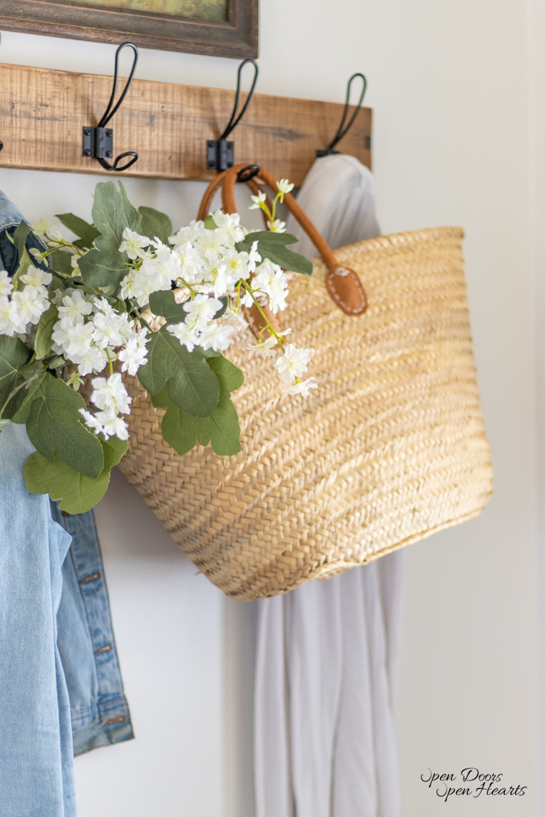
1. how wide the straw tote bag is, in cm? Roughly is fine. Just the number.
43
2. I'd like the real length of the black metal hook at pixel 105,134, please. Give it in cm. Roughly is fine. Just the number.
13
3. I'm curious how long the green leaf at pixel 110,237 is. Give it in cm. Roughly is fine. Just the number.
9
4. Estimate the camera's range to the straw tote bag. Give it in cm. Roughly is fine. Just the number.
104
